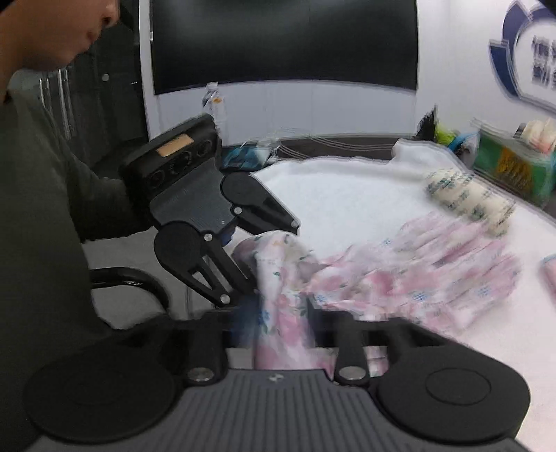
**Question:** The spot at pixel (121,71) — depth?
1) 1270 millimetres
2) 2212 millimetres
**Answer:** 2

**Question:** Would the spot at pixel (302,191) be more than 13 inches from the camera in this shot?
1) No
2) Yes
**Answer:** 2

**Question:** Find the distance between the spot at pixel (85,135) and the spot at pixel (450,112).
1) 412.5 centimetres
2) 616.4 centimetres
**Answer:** 1

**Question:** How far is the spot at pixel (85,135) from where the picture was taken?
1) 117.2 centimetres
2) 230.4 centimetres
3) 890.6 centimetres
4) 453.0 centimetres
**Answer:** 2

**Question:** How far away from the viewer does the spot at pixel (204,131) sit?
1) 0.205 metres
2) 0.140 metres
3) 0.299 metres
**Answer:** 1

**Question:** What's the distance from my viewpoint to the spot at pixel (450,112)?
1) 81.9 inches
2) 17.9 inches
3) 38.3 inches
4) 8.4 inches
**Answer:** 1

